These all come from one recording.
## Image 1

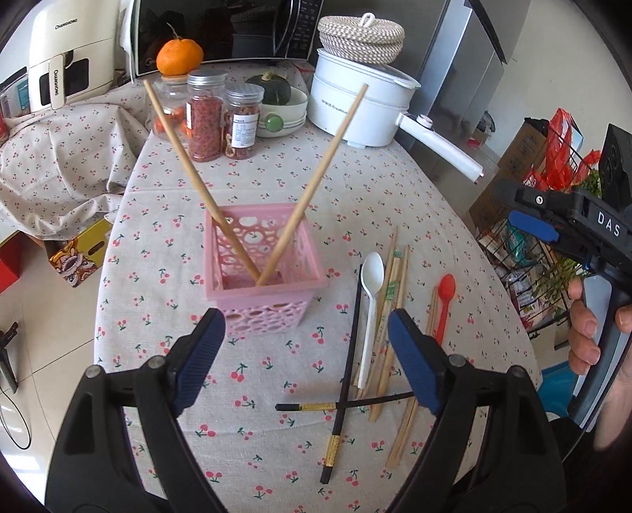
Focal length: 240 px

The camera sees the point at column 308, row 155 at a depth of 16.4 in.
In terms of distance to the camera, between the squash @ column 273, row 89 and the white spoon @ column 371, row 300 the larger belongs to the squash.
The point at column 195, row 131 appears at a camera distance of 11.9 in.
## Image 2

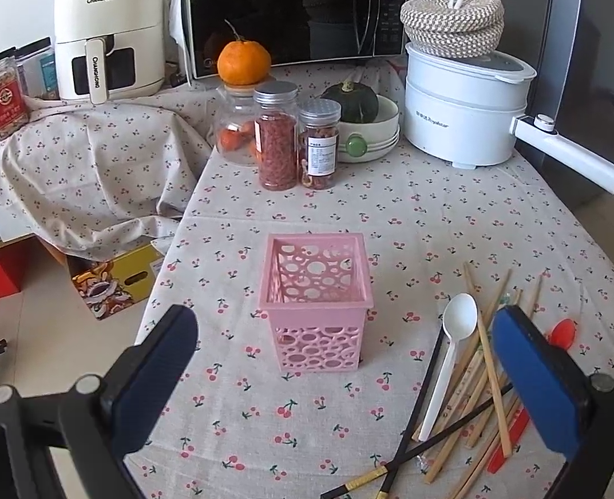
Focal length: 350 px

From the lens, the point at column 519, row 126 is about 17.8 in away.
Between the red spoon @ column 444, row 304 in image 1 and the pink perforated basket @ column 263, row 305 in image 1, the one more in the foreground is the pink perforated basket.
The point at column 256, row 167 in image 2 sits 21.3 in from the camera.
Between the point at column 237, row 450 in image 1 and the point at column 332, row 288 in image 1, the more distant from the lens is the point at column 332, row 288 in image 1.
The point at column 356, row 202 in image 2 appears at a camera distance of 18.6 in.
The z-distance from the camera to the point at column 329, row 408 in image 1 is 6.9 in.
